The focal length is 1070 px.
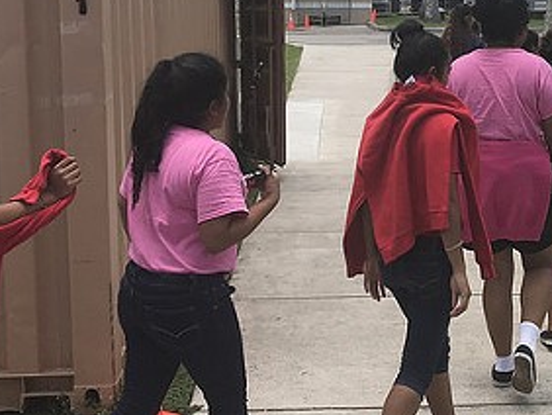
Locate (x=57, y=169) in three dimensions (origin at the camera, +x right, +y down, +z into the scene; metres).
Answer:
(-0.63, -0.12, 3.22)

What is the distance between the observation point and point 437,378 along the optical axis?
12.8 ft

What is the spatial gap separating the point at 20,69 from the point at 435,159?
1781mm

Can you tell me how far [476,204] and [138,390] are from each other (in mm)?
1274

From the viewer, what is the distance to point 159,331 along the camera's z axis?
3.33 meters

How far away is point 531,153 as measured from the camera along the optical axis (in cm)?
437

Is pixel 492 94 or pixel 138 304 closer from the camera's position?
pixel 138 304

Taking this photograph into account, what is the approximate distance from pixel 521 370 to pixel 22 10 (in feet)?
8.23

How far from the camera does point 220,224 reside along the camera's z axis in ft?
10.3

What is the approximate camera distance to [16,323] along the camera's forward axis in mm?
4588

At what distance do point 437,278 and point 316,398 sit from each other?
1.31 meters

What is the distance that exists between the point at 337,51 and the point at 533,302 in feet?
75.5

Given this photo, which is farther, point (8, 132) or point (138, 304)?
point (8, 132)

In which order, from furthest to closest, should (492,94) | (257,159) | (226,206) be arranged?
(257,159) > (492,94) > (226,206)

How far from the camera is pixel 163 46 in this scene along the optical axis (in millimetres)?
5870

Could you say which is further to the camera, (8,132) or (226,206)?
(8,132)

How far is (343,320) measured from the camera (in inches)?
230

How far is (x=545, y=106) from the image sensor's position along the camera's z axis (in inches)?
169

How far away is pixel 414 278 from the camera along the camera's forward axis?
3.66 m

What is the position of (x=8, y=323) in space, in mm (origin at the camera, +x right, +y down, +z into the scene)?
(-1069, 463, 4588)

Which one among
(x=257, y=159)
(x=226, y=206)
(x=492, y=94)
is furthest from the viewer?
(x=257, y=159)

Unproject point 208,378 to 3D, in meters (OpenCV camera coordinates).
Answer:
(-0.20, 0.52, 3.40)

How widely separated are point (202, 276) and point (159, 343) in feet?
0.82
